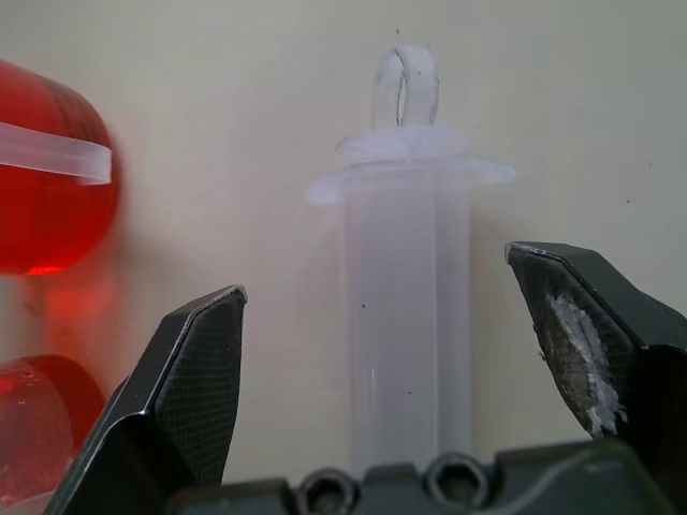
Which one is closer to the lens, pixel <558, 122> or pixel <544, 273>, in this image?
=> Should be pixel <544, 273>.
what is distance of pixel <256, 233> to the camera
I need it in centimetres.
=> It's 14.7 cm away.
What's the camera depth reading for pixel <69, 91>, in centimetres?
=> Roughly 16.2 cm from the viewpoint.
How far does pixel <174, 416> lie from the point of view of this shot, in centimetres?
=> 6.5 cm, roughly.
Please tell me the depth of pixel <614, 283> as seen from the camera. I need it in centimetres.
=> That's 7.0 cm.
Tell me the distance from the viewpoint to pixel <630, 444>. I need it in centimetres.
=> Looks like 6.2 cm.
